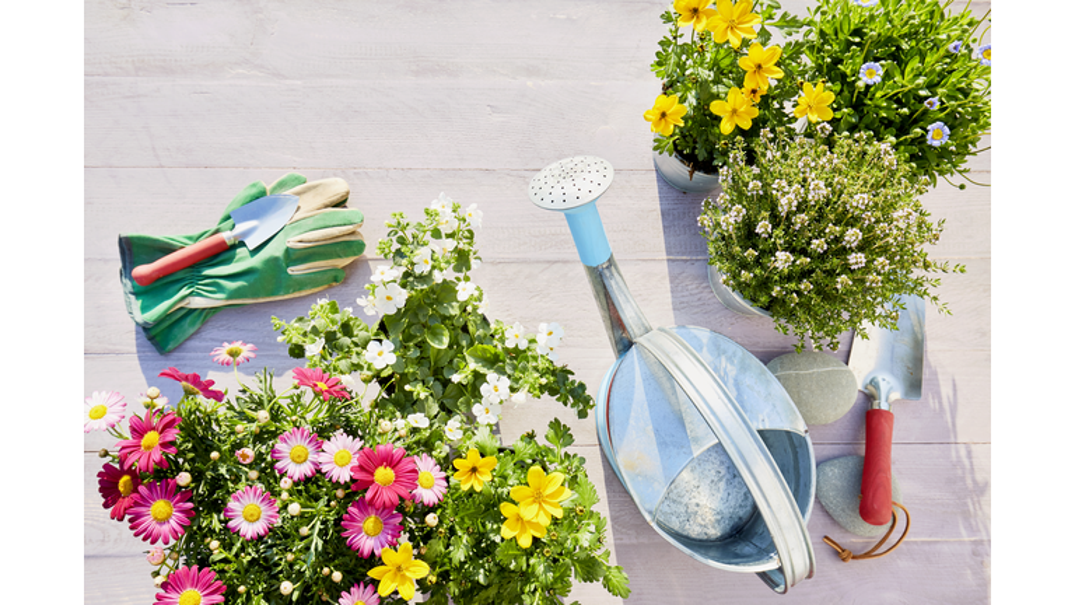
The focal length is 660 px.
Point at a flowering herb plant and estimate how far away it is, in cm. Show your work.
Location: (822, 233)
Endpoints: (707, 199), (962, 272)
Size in pixels = √((962 − 707)² + (272 − 199)²) = 265 px
True size ≈ 21.9 cm
Depth = focal length × true size ÷ size in pixels = 660 × 21.9 ÷ 265 = 54.5 cm
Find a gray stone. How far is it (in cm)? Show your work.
Location: (816, 385)
Endpoints: (774, 359), (850, 408)
Size in pixels = √((850 − 774)² + (408 − 359)²) = 90 px
True size ≈ 9.2 cm
Depth = focal length × true size ÷ size in pixels = 660 × 9.2 ÷ 90 = 67.5 cm
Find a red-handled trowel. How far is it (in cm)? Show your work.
Location: (886, 385)
Endpoints: (869, 523), (900, 298)
Size in pixels = √((900 − 869)² + (523 − 298)²) = 227 px
True size ≈ 23.3 cm
Depth = focal length × true size ÷ size in pixels = 660 × 23.3 ÷ 227 = 67.7 cm
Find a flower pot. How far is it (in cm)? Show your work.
Location: (683, 174)
Endpoints: (654, 160), (715, 188)
Size in pixels = √((715 − 654)² + (188 − 160)²) = 67 px
True size ≈ 6.9 cm
Depth = focal length × true size ÷ size in pixels = 660 × 6.9 ÷ 67 = 68.0 cm
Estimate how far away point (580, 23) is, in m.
0.726
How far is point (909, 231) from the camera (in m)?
0.532
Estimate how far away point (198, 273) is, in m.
0.680
